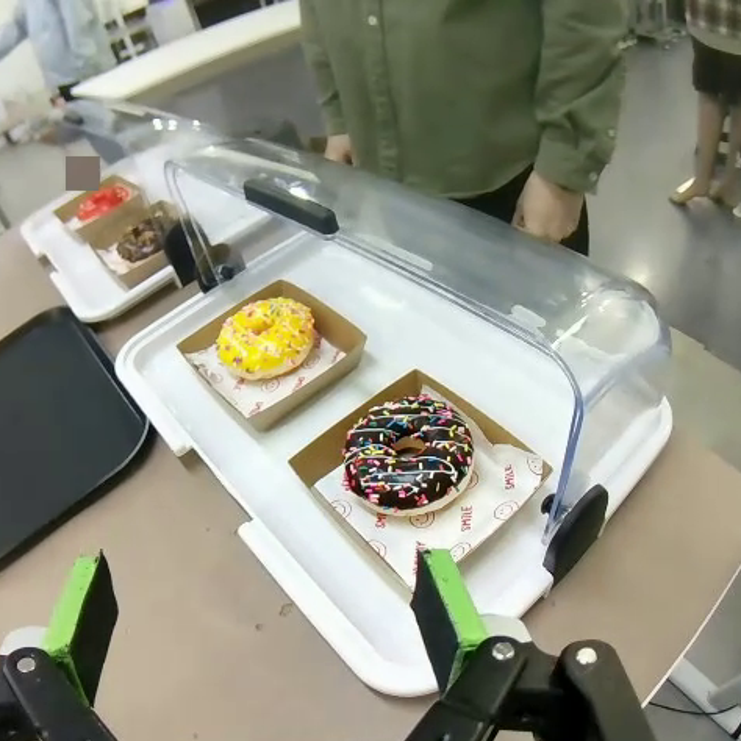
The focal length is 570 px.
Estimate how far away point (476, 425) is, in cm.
40.6
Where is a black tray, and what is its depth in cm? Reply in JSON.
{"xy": [28, 430], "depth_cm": 56.2}
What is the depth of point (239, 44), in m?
1.216
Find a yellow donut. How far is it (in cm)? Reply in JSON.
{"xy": [264, 340], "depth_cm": 49.9}
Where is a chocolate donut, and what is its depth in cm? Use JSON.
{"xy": [397, 480], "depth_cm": 36.9}
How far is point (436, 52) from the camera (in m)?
0.505
